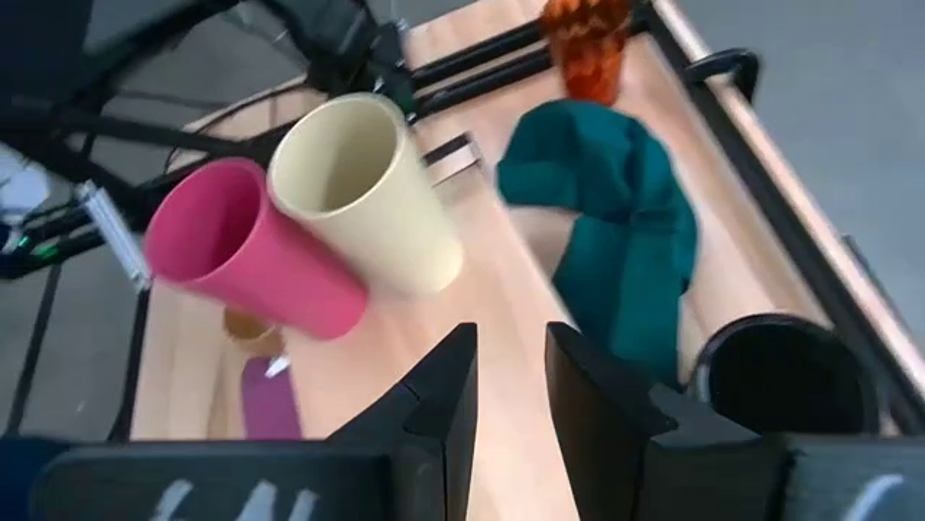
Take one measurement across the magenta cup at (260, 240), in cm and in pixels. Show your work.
Physical size ≈ 12.1 cm
Opposite edges: (162, 204), (354, 275)
Size in the image = √((354 - 162)² + (275 - 204)²) = 205 px
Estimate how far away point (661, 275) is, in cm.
39.1
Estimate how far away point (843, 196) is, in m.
1.264
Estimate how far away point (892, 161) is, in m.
1.270
